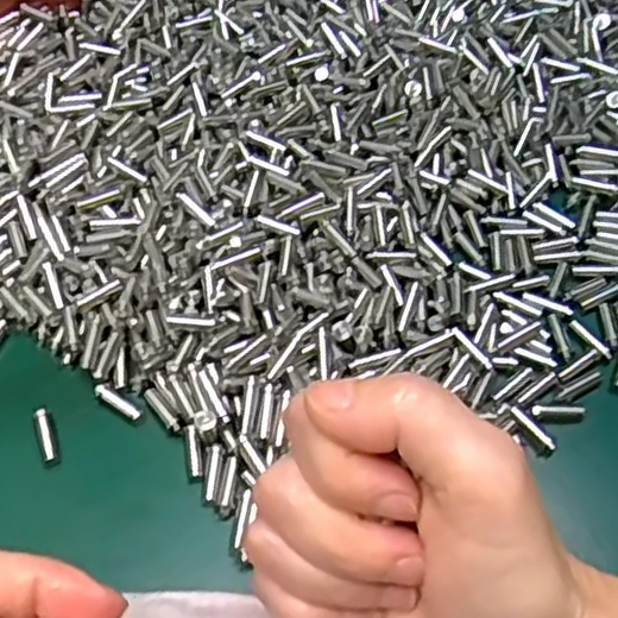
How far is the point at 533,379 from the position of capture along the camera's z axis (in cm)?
31.3

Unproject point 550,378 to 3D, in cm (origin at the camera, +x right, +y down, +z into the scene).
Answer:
(9.3, 2.6, 31.2)

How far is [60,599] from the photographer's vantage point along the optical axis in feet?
0.687

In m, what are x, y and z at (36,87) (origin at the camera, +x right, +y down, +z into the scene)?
(-0.132, -0.108, 0.388)

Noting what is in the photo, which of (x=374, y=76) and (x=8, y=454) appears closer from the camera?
(x=8, y=454)

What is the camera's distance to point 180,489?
29.2 cm

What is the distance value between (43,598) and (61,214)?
18.3 centimetres

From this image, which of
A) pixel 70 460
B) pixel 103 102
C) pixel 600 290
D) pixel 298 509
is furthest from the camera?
pixel 103 102

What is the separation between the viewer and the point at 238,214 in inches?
13.44

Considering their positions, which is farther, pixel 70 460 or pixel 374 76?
pixel 374 76

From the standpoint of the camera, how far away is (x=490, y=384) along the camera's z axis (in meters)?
0.312

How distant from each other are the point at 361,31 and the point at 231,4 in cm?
7.7

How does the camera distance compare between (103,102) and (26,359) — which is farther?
(103,102)

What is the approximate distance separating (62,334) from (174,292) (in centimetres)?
4.7

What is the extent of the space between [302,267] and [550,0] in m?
0.232

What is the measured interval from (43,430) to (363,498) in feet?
0.483

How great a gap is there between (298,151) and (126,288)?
0.099m

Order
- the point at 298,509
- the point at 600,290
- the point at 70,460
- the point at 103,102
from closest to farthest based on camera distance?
the point at 298,509 < the point at 70,460 < the point at 600,290 < the point at 103,102

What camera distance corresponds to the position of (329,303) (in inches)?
12.44

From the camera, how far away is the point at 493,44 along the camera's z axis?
0.401 meters

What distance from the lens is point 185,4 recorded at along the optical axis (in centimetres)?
43.0

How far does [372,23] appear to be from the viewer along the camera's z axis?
0.412 m

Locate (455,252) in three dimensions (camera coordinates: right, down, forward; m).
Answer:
(0.064, -0.025, 0.349)
